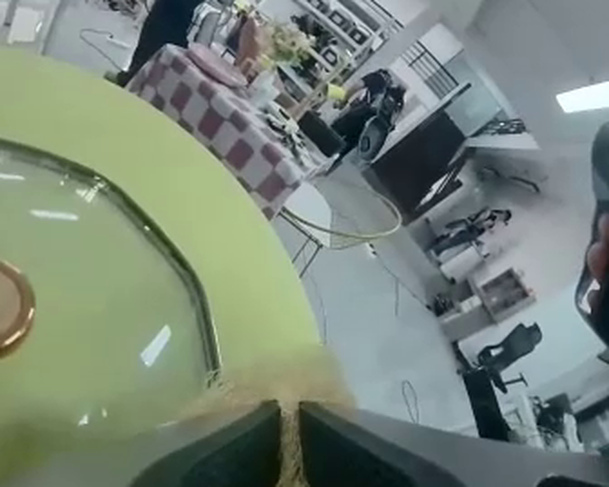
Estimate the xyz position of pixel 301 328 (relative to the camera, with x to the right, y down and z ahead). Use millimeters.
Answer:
(-2, 94, 294)

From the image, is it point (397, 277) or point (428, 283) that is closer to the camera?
point (397, 277)

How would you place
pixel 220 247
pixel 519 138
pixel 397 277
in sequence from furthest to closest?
pixel 519 138, pixel 397 277, pixel 220 247

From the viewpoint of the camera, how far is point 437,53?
389.7cm

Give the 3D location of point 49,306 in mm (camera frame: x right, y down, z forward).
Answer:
(-157, 36, 127)

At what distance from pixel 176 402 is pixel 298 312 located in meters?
0.175

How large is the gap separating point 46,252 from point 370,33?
4.172 m

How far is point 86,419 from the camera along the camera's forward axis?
107 mm

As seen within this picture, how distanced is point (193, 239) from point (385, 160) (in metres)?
5.541

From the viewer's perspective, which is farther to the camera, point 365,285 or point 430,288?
point 430,288

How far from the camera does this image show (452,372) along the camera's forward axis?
3.107 metres

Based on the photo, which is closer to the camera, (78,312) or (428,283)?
(78,312)

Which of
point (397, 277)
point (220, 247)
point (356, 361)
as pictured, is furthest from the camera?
point (397, 277)

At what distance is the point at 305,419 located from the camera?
9.1 cm

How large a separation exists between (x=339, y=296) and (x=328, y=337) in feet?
1.561

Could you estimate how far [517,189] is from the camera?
4626 mm

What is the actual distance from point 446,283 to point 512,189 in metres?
2.299

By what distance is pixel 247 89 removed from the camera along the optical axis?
37.59 inches

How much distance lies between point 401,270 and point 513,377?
2.098 meters

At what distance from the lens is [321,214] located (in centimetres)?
125.9

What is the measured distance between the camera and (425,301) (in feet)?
12.765

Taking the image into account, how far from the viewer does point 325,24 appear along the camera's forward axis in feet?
10.364

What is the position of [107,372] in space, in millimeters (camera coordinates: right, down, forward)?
(-120, 77, 133)
